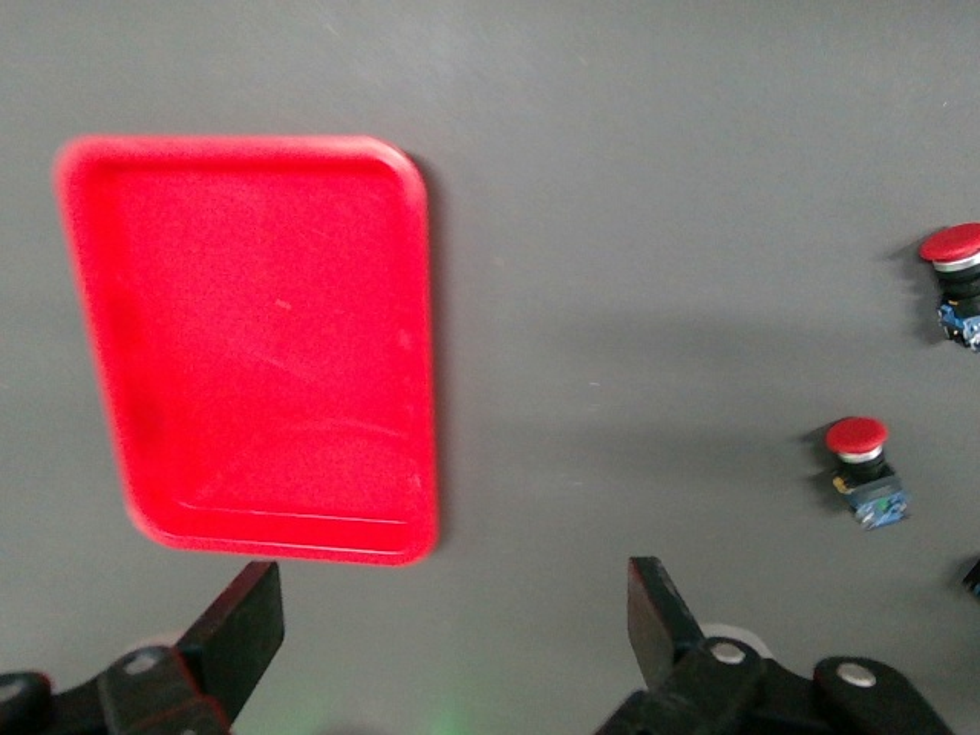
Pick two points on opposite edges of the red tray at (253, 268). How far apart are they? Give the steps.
Real size ≈ 26.8 cm
Opposite edges: (95, 356), (428, 345)
Size in pixels = √((428 − 95)² + (356 − 345)²) = 333 px
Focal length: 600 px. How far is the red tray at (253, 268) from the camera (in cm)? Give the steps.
Distance from the camera = focal length × real size ÷ size in pixels = 600 × 26.8 ÷ 333 = 48.3 cm
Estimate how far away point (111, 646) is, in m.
0.599
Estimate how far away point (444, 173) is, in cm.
41.6
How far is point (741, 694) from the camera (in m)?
0.094
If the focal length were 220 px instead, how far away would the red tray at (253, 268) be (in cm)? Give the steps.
Distance from the camera = focal length × real size ÷ size in pixels = 220 × 26.8 ÷ 333 = 17.7 cm
